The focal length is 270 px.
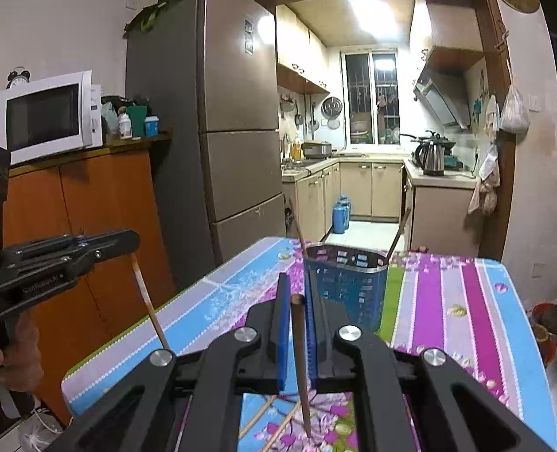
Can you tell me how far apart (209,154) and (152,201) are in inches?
12.83

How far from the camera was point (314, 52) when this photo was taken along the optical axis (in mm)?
2639

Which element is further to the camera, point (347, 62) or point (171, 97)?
point (347, 62)

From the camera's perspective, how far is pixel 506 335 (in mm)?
342

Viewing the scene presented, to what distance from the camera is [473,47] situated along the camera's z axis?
1098 mm

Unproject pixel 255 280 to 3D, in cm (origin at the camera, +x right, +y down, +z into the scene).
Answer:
(-5.8, 13.6, 67.2)

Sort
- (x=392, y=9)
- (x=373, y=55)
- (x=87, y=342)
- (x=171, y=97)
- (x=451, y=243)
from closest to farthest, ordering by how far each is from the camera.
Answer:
(x=87, y=342) < (x=171, y=97) < (x=451, y=243) < (x=392, y=9) < (x=373, y=55)

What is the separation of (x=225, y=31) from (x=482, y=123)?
69.35 inches

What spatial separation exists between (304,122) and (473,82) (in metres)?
2.297

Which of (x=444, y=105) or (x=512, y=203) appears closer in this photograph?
(x=512, y=203)

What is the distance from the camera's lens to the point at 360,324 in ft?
1.423

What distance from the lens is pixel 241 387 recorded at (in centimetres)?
6.8

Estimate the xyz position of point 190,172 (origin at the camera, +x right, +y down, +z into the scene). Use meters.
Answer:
(-0.357, -0.214, 1.048)

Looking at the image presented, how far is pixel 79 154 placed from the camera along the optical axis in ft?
2.351

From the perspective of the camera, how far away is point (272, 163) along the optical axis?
1.388 m

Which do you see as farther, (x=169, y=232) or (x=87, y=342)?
(x=169, y=232)

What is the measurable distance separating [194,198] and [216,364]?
1074 mm

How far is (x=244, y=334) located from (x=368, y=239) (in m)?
2.818

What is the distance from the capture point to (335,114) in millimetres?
3356

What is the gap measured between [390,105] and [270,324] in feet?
12.507

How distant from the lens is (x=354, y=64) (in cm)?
313.0

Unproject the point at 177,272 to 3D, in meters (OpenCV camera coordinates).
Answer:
(-0.493, 0.228, 1.254)

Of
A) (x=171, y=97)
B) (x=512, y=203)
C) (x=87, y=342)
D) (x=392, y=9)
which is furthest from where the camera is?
(x=392, y=9)
